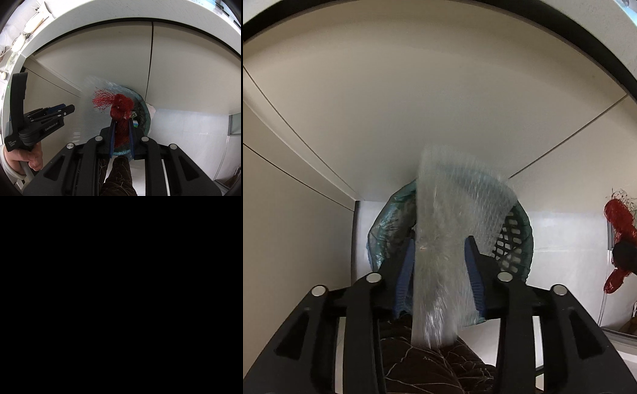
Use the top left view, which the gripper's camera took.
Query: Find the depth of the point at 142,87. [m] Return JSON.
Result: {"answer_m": 0.362}
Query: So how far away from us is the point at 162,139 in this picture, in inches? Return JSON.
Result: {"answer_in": 28.5}
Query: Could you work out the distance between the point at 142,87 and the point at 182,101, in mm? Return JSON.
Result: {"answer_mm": 268}
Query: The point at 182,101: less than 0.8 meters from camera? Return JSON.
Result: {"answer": true}
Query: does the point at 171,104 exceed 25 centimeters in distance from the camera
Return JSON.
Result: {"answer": true}
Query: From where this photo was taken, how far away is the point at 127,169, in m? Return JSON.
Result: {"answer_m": 0.475}
